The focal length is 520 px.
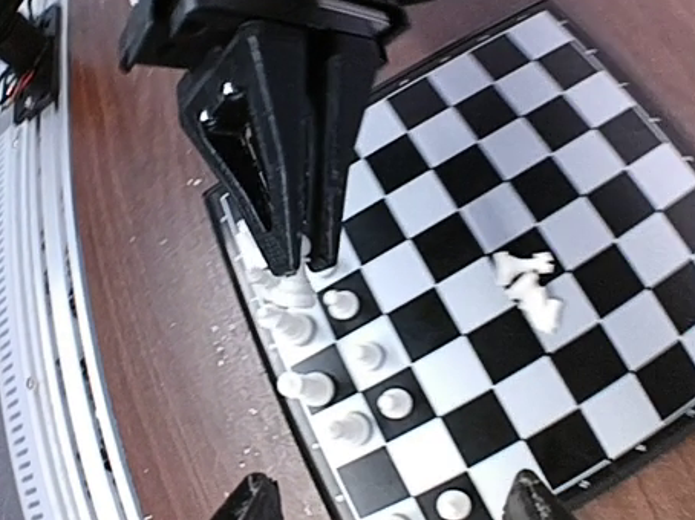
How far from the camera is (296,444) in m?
0.28

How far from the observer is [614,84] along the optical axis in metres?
0.28

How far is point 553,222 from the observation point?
267 mm

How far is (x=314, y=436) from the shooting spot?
0.904 ft

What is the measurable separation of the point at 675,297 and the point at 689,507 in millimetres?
114

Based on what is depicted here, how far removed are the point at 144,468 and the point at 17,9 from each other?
50.4cm

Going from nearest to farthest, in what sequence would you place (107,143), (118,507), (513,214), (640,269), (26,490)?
(640,269) → (513,214) → (118,507) → (26,490) → (107,143)

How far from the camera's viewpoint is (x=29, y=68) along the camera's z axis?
0.52 m

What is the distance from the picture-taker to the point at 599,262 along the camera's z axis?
9.92 inches

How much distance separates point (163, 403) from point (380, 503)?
0.17m

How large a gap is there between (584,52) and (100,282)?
0.39 metres

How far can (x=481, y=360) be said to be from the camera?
25.9cm

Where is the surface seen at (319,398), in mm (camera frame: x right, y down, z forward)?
(-16, 75, 275)

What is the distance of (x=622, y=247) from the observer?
0.25 meters

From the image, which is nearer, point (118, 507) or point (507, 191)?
point (507, 191)

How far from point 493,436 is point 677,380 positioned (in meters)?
0.10

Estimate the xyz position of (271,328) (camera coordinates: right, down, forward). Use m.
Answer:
(-0.045, 0.040, 0.305)

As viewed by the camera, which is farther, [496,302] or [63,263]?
[63,263]

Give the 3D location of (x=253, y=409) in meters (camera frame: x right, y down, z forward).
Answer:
(-0.058, 0.092, 0.310)

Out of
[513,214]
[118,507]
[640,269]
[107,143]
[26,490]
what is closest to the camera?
[640,269]

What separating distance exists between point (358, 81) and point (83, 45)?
19.70 inches

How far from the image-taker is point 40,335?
0.39 metres

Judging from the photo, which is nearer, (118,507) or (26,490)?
(118,507)
